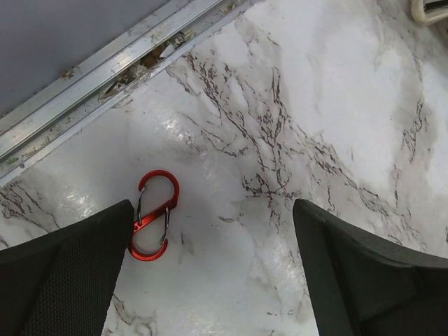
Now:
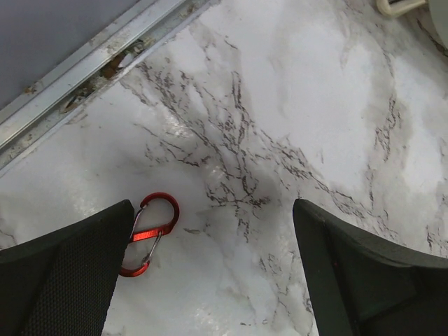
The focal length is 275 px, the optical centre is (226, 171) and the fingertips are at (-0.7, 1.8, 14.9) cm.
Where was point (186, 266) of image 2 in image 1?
[218, 254]
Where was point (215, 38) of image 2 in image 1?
[259, 34]
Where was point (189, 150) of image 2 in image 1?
[228, 141]
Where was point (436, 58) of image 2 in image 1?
out of view
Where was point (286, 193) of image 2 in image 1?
[317, 187]
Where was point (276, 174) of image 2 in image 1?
[309, 169]
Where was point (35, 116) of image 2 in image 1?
[76, 100]
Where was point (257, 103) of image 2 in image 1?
[295, 99]
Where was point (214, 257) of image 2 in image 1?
[245, 246]
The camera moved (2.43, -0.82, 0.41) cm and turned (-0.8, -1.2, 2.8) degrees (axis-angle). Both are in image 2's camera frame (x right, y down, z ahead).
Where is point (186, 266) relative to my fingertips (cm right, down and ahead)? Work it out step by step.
In image 1: (218, 254)
Lens distortion: small
Corrected for the turn = (218, 254) rotated by (0.8, 1.2, -2.8) degrees = (228, 250)
Parallax in x = 228 - 186 = 42 px
Pixels from centre = 228 - 226 = 2 px
Depth = (focal length * move right - pixels from centre * move ahead) / parallax = (275 * 2.43 - 2 * 0.41) / 42 = (668.25 - 0.82) / 42 = 667.43 / 42 = 15.9 cm
Right of the camera = (x - centre x) * depth / focal length = (186 - 226) * 15.9 / 275 = -2.3 cm
Down from the camera = (y - centre y) * depth / focal length = (266 - 171) * 15.9 / 275 = 5.5 cm
Offset = (right, down, depth) - fingertips = (-2.3, 5.5, 15.9) - (-0.7, 1.8, 14.9) = (-1.6, 3.7, 1.0) cm
Between the fingers? no
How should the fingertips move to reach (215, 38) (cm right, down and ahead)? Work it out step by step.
In image 1: (259, 34)
Lens distortion: small
Corrected for the turn = (259, 34) rotated by (0.8, 1.2, -2.8) degrees = (258, 27)
Parallax in x = 258 - 215 = 43 px
Pixels from centre = 258 - 226 = 32 px
Depth = (focal length * move right - pixels from centre * move ahead) / parallax = (275 * 2.43 - 32 * 0.41) / 43 = (668.25 - 13.12) / 43 = 655.13 / 43 = 15.2 cm
Right of the camera = (x - centre x) * depth / focal length = (215 - 226) * 15.2 / 275 = -0.6 cm
Down from the camera = (y - centre y) * depth / focal length = (38 - 171) * 15.2 / 275 = -7.4 cm
Offset = (right, down, depth) - fingertips = (-0.6, -7.4, 15.2) - (-0.7, 1.8, 14.9) = (0.1, -9.2, 0.3) cm
Between the fingers? no
